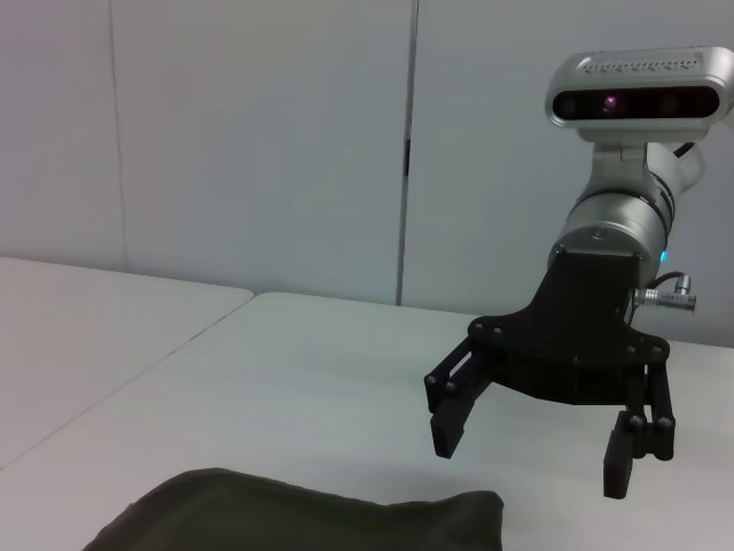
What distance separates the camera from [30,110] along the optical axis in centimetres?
88.5

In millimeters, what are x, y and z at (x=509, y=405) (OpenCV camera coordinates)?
(127, 106, 589)

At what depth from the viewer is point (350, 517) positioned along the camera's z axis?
417mm

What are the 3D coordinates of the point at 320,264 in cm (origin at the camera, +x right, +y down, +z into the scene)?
(-4.7, -1.8, 85.1)

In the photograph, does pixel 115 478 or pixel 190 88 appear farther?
pixel 190 88

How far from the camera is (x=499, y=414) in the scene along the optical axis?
0.572 m

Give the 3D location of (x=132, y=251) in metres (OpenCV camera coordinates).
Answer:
(-0.293, -0.036, 0.907)

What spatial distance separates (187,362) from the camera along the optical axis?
2.129ft

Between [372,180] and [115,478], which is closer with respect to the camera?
[115,478]

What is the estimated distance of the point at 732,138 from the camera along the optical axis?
0.714m

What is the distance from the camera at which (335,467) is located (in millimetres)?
487

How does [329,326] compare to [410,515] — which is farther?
[329,326]

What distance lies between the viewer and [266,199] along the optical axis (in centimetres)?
84.5

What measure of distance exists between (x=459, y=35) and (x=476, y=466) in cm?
46.4

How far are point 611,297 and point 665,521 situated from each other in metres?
0.171

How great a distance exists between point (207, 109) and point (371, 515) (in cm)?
57.0

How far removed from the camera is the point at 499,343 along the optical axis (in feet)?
1.192

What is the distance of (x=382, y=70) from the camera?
77.3 centimetres

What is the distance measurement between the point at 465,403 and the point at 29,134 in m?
0.755

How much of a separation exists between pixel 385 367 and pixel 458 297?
20.0 centimetres

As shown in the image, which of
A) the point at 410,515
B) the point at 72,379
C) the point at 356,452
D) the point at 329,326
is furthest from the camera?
the point at 329,326

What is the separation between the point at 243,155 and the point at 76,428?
414 millimetres

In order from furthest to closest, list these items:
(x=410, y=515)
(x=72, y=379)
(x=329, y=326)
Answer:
(x=329, y=326) > (x=72, y=379) > (x=410, y=515)
